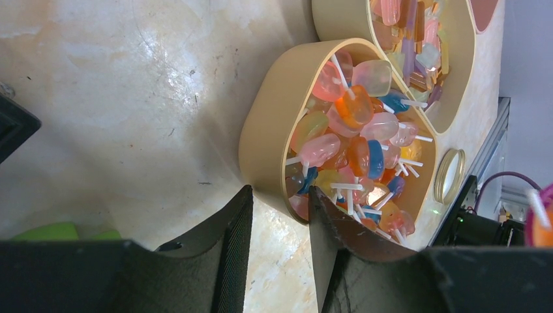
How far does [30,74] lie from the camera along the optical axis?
94mm

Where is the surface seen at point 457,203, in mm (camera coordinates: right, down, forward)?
(304, 81, 482)

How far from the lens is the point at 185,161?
13.9cm

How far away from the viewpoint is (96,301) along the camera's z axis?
3.0cm

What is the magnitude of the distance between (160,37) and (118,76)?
0.02m

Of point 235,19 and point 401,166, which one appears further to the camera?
point 401,166

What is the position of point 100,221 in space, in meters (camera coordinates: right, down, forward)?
(-0.077, 0.027, 0.119)

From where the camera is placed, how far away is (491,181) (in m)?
0.63

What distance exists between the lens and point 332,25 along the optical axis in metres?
0.16

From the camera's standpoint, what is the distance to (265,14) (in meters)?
0.15

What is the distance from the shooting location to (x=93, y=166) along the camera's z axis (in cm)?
11.3

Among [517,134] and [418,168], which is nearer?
[418,168]

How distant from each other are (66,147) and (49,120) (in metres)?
0.01

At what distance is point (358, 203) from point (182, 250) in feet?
0.47

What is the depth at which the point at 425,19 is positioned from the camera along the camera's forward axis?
0.21m

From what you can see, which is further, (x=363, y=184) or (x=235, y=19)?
(x=363, y=184)

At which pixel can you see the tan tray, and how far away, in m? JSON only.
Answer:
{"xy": [267, 130], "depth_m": 0.132}

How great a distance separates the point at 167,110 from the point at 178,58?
24mm
